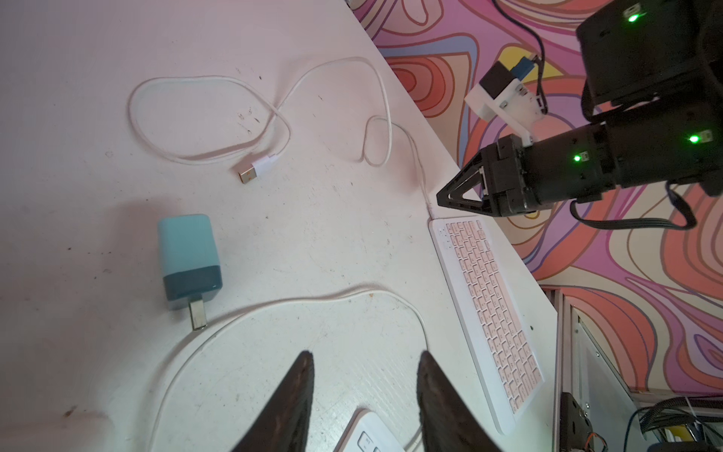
* **planar end effector move to the teal block charger at pixel (189, 258):** left 9.6 cm, up 0.8 cm
* **the teal block charger at pixel (189, 258) depth value:** 13.9 cm
